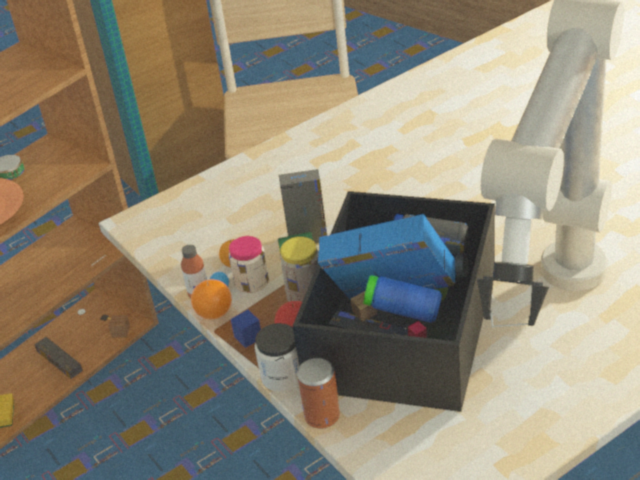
The range from the camera to point x=326, y=395 is 2.00 m.
The z-distance from the camera to the bottle located at x=192, y=268 is 2.30 m.
Between the box located at x=303, y=203 and the can located at x=318, y=393, the nearer to the camera turns out to be the can.
The can located at x=318, y=393 and the jar located at x=298, y=266 are 0.33 m apart.
Along the camera's viewing axis, the jar located at x=298, y=266 is 2.23 m out.
Comparing point x=121, y=49 with point x=522, y=96, the object at greater depth is point x=121, y=49.
Judging by eye, point x=300, y=239 is 2.27 m from the camera.
The bottle located at x=192, y=268 and the box located at x=303, y=203 are 0.27 m apart.
